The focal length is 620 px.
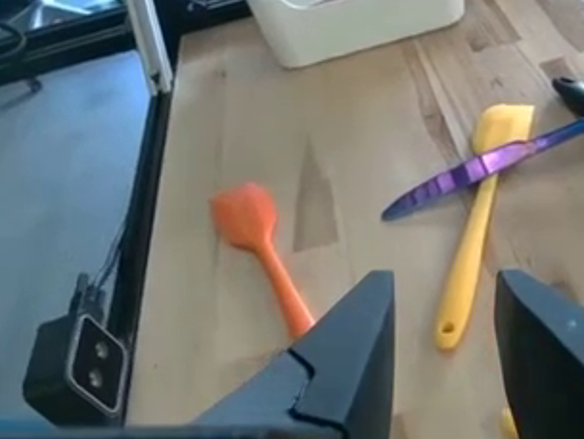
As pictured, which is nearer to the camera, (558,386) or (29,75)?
(558,386)

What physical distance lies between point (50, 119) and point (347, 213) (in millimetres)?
2199

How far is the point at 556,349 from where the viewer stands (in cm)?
7.3

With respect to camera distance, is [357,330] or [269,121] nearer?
[357,330]

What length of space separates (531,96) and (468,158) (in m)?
0.080

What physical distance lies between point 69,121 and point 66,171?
0.315 meters

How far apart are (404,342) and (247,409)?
0.947ft

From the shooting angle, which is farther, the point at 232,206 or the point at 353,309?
the point at 232,206

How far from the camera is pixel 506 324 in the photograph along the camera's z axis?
9.5 cm

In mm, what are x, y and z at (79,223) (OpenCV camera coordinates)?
(-592, 7, 1877)

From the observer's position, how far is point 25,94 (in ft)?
8.554

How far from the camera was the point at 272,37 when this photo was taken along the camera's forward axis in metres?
0.547

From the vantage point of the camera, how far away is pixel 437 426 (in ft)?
0.986

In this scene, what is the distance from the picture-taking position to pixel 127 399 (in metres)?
0.373

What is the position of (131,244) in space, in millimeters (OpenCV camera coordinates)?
(-113, 17, 471)

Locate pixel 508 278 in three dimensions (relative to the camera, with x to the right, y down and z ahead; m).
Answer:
(0.035, 0.010, 0.097)

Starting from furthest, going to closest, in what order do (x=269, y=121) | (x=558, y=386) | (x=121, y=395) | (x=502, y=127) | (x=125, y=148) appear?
(x=125, y=148)
(x=269, y=121)
(x=502, y=127)
(x=121, y=395)
(x=558, y=386)

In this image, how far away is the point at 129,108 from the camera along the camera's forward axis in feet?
7.472

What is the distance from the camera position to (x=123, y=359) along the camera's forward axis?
377 millimetres

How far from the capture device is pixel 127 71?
97.86 inches

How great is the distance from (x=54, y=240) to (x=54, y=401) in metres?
1.613

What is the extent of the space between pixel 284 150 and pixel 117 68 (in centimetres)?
222.0

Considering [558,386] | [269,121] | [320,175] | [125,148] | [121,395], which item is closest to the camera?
[558,386]
